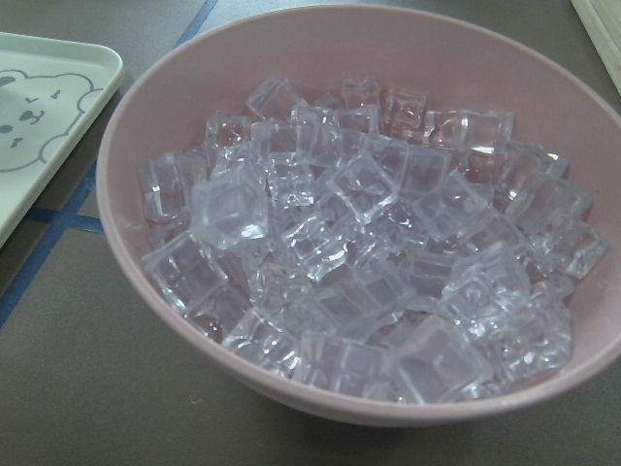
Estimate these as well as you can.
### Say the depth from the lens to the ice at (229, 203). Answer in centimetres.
17.3 centimetres.

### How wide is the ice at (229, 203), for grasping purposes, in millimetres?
Roughly 32 millimetres.

